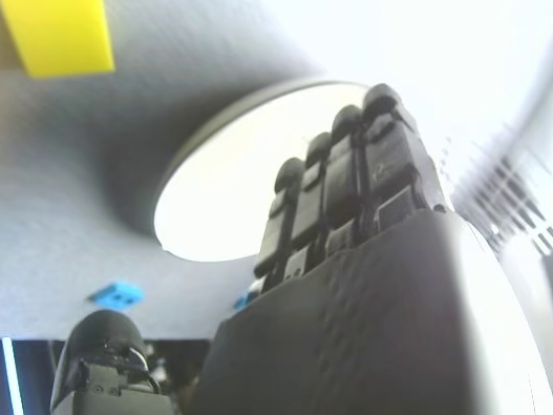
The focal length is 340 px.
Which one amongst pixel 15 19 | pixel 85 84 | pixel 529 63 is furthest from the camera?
pixel 529 63

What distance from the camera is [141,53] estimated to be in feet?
0.52

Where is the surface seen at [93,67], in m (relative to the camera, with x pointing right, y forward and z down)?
(-0.069, 0.135, -0.053)

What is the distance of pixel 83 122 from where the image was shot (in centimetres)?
17.1

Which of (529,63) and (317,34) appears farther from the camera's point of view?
(529,63)

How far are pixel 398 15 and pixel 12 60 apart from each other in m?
0.20

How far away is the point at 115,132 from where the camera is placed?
184 millimetres

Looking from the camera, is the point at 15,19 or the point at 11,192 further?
the point at 11,192

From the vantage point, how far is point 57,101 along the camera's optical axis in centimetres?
15.7

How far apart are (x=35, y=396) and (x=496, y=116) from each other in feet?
2.38

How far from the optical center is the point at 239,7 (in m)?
0.16

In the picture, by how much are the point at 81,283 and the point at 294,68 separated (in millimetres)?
233

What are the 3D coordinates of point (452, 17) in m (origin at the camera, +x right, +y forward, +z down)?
(0.119, 0.232, -0.129)

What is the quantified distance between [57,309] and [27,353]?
0.34 metres

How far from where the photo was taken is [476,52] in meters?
0.28

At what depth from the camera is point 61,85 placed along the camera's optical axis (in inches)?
6.01

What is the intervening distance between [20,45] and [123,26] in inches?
1.61

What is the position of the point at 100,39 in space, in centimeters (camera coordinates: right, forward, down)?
(-6.3, 12.8, -6.0)

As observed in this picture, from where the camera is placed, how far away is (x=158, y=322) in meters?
0.43

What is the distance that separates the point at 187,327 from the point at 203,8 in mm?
448

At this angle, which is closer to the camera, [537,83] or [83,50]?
[83,50]

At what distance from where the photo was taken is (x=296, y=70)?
207mm

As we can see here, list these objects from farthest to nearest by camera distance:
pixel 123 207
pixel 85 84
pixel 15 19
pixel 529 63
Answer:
1. pixel 529 63
2. pixel 123 207
3. pixel 85 84
4. pixel 15 19
